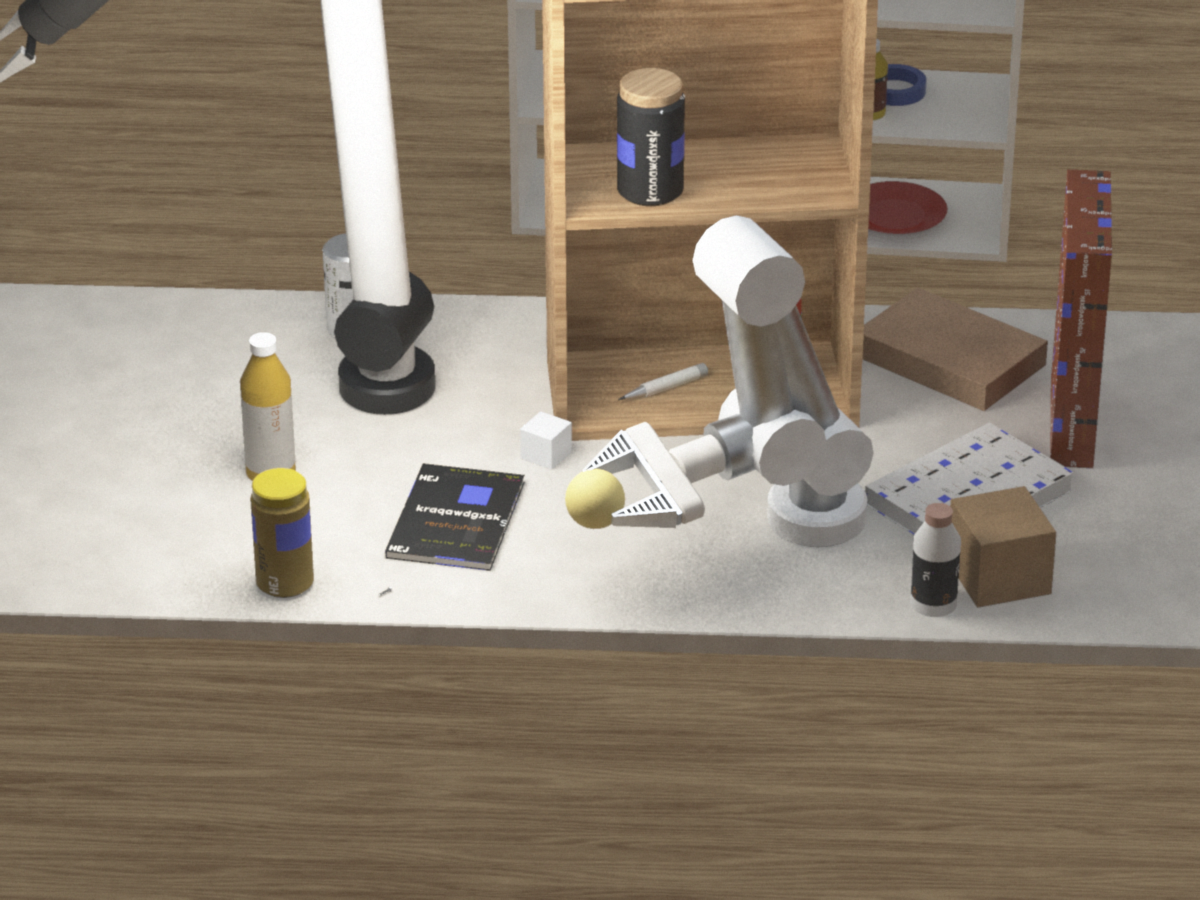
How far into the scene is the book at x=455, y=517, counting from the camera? 14.2 ft
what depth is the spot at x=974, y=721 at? 17.4 ft
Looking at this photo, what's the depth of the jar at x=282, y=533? 13.7 ft
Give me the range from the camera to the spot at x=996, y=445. 14.5 ft
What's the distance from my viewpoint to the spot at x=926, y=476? 14.3 ft
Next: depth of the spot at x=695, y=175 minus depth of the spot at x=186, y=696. -3.2 ft
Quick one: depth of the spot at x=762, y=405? 13.7 ft
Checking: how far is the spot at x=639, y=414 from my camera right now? 14.8 ft
